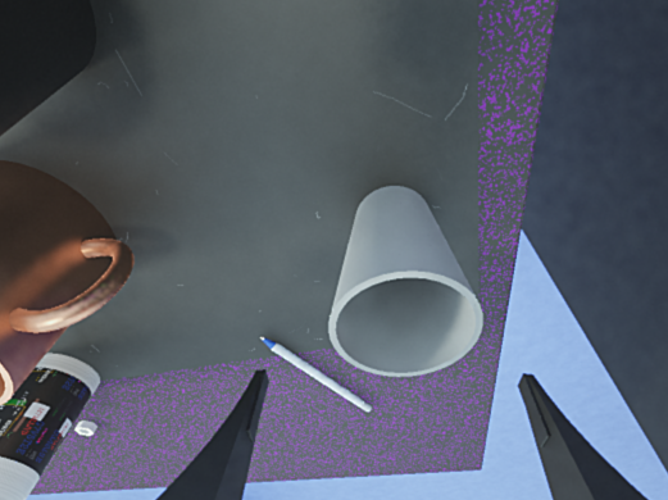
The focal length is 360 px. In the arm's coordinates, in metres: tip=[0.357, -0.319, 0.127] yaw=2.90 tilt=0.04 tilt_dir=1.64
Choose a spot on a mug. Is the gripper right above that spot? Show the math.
Mug: at (18, 271)
Where the gripper would land: (381, 217)
Gap right in the image ~ -0.177 m
Gap up in the image ~ 0.006 m, ignoring height (the point only appears below the landing spot because of the viewpoint)
Image right, in the arm's axes = (cos(yaw), sin(yaw)) = (cos(2.90), sin(2.90)) = (-0.971, 0.239)
Image up, in the arm's axes = (-sin(yaw), cos(yaw)) = (-0.239, -0.971)
Move = gap right * image right + gap up * image up = -0.177 * (-0.971, 0.239) + 0.006 * (-0.239, -0.971) = (0.170, -0.048) m
New position = tip + move = (0.357, -0.319) + (0.170, -0.048) = (0.527, -0.367) m
Length of the move = sqrt(0.170**2 + (-0.048)**2) = 0.177 m
Lined up (within 0.02 m)? 0.177 >= 0.02, so no
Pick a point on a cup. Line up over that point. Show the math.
Cup: at (401, 308)
Where the gripper would land: (381, 217)
Gap right in the image ~ 0.011 m
Gap up in the image ~ -0.030 m
Image right, in the arm's axes = (cos(yaw), sin(yaw)) = (cos(2.90), sin(2.90)) = (-0.971, 0.239)
Image up, in the arm's axes = (-sin(yaw), cos(yaw)) = (-0.239, -0.971)
Move = gap right * image right + gap up * image up = 0.011 * (-0.971, 0.239) + (-0.030) * (-0.239, -0.971) = (-0.004, 0.032) m
New position = tip + move = (0.357, -0.319) + (-0.004, 0.032) = (0.353, -0.287) m
Length of the move = sqrt((-0.004)**2 + 0.032**2) = 0.032 m
Lined up already (within 0.02 m)? 0.032 >= 0.02, so no
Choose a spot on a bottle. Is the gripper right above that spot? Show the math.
Bottle: at (13, 448)
Where the gripper would land: (381, 217)
Gap right in the image ~ -0.268 m
Gap up in the image ~ -0.145 m
Image right, in the arm's axes = (cos(yaw), sin(yaw)) = (cos(2.90), sin(2.90)) = (-0.971, 0.239)
Image up, in the arm's axes = (-sin(yaw), cos(yaw)) = (-0.239, -0.971)
Move = gap right * image right + gap up * image up = -0.268 * (-0.971, 0.239) + (-0.145) * (-0.239, -0.971) = (0.295, 0.077) m
New position = tip + move = (0.357, -0.319) + (0.295, 0.077) = (0.652, -0.242) m
Length of the move = sqrt(0.295**2 + 0.077**2) = 0.305 m
Lined up (within 0.02 m)? 0.305 >= 0.02, so no
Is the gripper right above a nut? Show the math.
Nut: at (86, 427)
Where the gripper would land: (381, 217)
Gap right in the image ~ -0.314 m
Gap up in the image ~ -0.257 m
Image right, in the arm's axes = (cos(yaw), sin(yaw)) = (cos(2.90), sin(2.90)) = (-0.971, 0.239)
Image up, in the arm's axes = (-sin(yaw), cos(yaw)) = (-0.239, -0.971)
Move = gap right * image right + gap up * image up = -0.314 * (-0.971, 0.239) + (-0.257) * (-0.239, -0.971) = (0.366, 0.175) m
New position = tip + move = (0.357, -0.319) + (0.366, 0.175) = (0.723, -0.144) m
Length of the move = sqrt(0.366**2 + 0.175**2) = 0.406 m
Lined up (within 0.02 m)? 0.406 >= 0.02, so no
